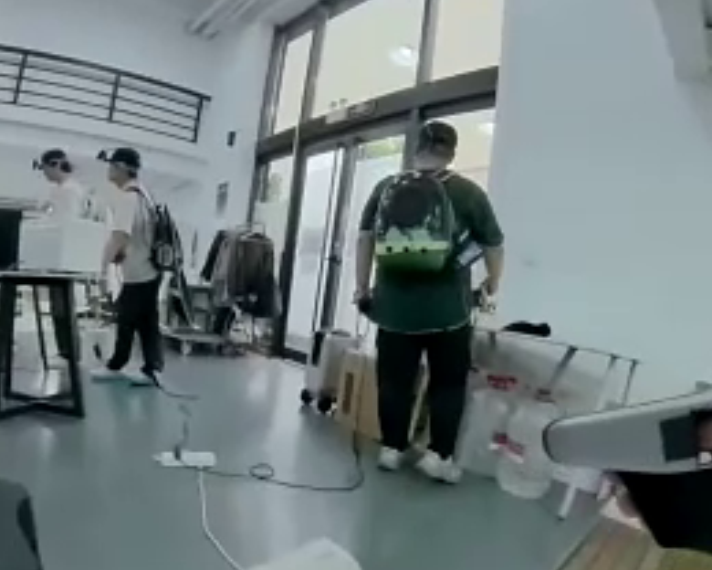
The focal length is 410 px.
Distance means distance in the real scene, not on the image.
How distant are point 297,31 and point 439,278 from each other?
4.89 metres

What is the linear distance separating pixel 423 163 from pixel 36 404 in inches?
90.64

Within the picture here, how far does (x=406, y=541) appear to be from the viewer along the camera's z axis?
1.21 meters

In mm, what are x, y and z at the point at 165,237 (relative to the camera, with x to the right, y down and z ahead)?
(-1215, -352, 2591)

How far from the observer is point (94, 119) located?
4.95m

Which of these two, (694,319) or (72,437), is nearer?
(72,437)

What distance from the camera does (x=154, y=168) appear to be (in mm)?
5507

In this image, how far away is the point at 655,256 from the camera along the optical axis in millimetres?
2033

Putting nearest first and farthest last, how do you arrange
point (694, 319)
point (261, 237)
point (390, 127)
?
point (694, 319) < point (390, 127) < point (261, 237)

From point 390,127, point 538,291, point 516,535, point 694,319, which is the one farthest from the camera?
point 390,127

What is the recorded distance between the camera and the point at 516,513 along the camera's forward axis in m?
1.55

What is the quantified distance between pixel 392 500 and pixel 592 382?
1.20m

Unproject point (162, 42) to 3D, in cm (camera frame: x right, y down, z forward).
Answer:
(-260.6, -358.7, 549.2)

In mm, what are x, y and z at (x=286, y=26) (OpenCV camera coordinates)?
(-864, -3528, 5438)

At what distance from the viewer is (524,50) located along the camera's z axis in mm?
2703

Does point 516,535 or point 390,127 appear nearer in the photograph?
point 516,535

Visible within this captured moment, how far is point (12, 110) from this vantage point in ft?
13.59

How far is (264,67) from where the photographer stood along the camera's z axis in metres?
5.44

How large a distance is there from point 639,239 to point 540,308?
0.68 m

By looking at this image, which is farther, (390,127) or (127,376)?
(390,127)

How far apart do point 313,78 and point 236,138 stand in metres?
1.22

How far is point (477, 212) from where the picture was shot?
182.0cm

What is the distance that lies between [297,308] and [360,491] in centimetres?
312.4
